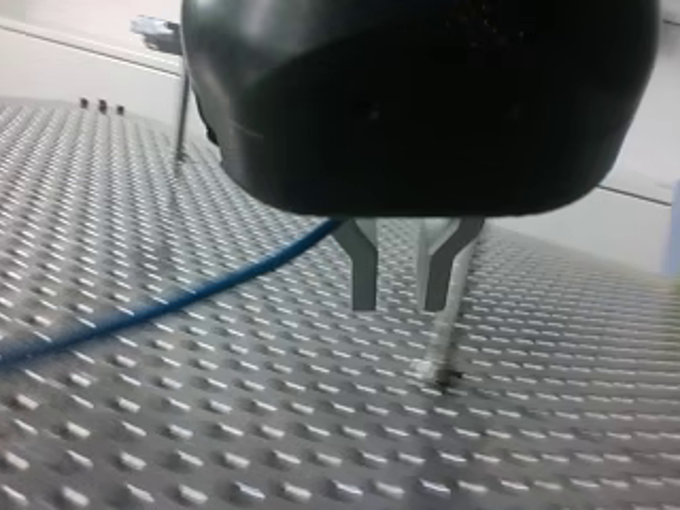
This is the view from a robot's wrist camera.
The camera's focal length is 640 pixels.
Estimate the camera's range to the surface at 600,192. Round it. Around 40 inches.
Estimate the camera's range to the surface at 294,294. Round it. Around 13 inches.
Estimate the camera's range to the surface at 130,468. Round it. Around 7 inches.
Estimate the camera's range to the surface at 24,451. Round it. Around 7 inches.
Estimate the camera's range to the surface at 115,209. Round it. Around 16 inches.
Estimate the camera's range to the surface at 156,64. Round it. Around 54 inches.
